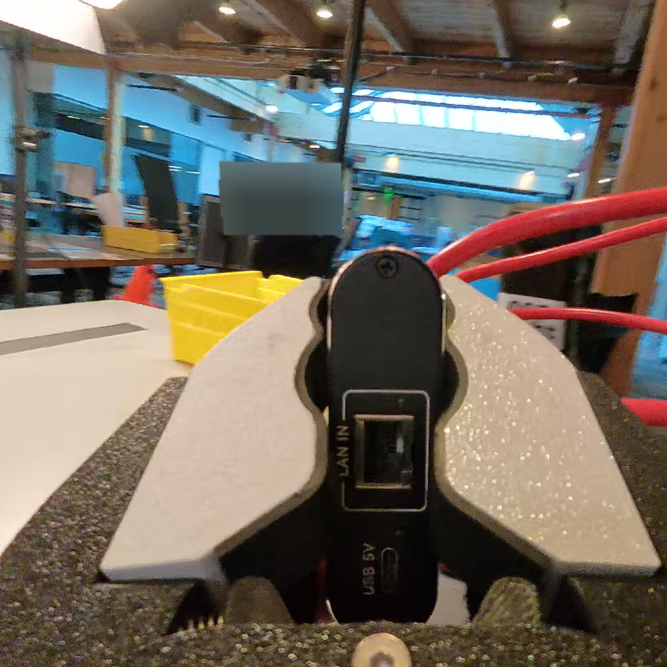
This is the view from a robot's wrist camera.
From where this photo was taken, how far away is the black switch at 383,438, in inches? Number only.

3.8

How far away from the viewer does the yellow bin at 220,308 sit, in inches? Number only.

24.1

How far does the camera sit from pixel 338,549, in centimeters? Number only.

9.8

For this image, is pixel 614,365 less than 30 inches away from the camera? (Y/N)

N

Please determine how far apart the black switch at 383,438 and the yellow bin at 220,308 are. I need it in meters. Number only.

0.537

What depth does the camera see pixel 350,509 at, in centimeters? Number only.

9.7

